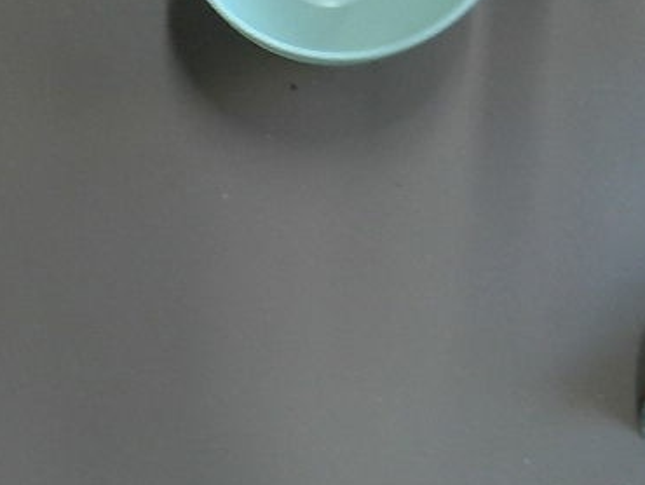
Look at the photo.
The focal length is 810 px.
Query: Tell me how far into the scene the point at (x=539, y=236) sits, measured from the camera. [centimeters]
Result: 37.4
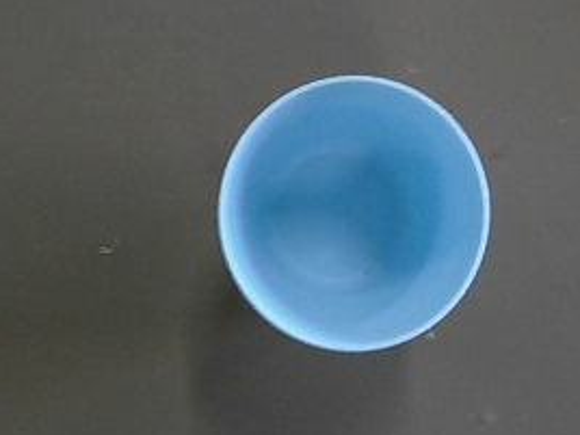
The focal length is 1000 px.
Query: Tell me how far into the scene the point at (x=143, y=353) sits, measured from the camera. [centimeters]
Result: 36.6
